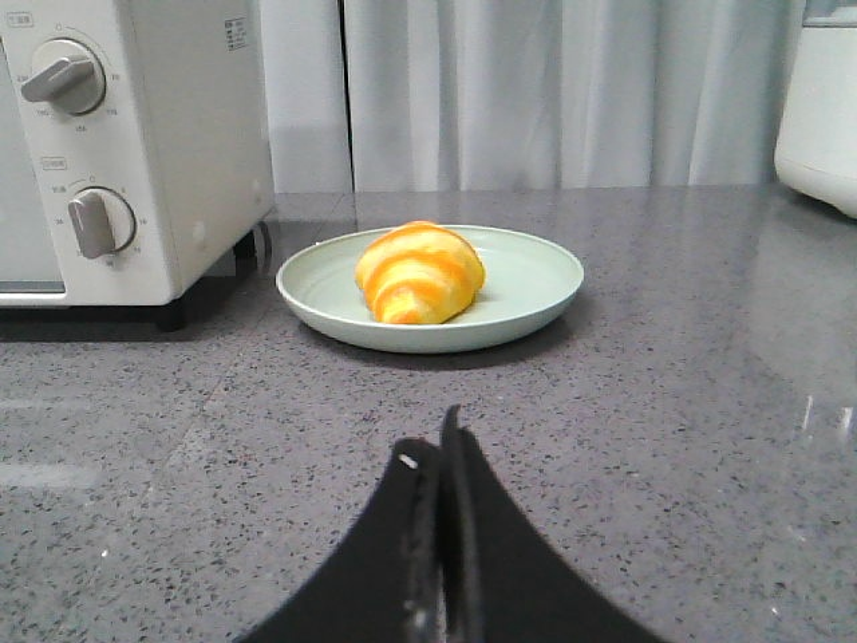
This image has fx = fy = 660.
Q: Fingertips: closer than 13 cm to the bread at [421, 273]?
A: No.
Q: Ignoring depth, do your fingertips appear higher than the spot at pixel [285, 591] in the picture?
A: Yes.
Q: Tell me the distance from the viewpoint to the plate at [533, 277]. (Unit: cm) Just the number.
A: 46.0
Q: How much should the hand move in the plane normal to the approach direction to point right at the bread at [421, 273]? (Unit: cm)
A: left: 0.7 / down: 4.8
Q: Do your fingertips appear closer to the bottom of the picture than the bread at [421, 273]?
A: Yes.
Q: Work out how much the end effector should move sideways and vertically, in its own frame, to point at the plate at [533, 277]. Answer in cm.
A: right: 7.1 / down: 7.2
